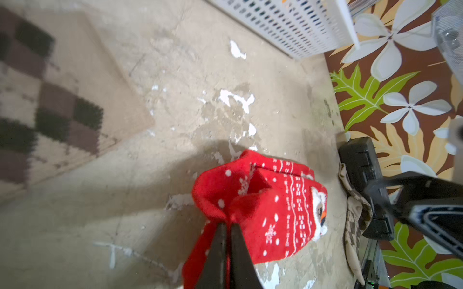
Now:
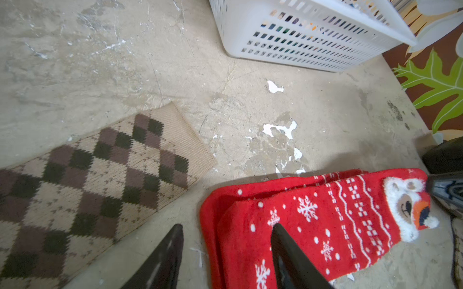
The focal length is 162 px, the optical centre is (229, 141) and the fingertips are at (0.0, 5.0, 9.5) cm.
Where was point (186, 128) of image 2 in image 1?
[104, 61]
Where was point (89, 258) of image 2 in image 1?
out of view
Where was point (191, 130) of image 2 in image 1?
[114, 67]
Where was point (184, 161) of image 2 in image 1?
[95, 110]
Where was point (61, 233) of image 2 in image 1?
out of view
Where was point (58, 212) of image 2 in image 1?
out of view
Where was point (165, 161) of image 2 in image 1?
[51, 104]
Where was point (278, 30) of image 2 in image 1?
out of view
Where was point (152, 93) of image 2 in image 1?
out of view
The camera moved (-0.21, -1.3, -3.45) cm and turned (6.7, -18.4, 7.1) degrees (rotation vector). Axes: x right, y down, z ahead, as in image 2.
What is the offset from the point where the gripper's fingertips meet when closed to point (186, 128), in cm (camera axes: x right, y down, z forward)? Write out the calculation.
Same point in image 1: (104, 61)
Lens distortion: small, but non-square pixels can throw off triangulation
Estimated depth: about 15.2 cm
Right of the camera = (x - centre x) * depth / focal length = (186 - 229) * 15.2 / 162 = -4.0 cm
Down from the camera = (y - centre y) * depth / focal length = (128 - 141) * 15.2 / 162 = -1.2 cm
From the fingertips = (right, down, depth) - fingertips = (-4.0, -1.2, 15.2) - (0.0, 5.0, 9.5) = (-4.0, -6.2, 5.7) cm
Would the fingertips close on that exact spot? no
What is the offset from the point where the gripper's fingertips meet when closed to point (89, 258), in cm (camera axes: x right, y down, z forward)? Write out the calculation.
Same point in image 1: out of view, so can't triangulate
Estimated depth: about 9.9 cm
Right of the camera: about -8.6 cm
Down from the camera: about 6.7 cm
From the fingertips = (right, down, depth) - fingertips = (-8.6, 6.7, 9.9) - (0.0, 5.0, 9.5) = (-8.6, 1.7, 0.4) cm
Would the fingertips close on that exact spot? no
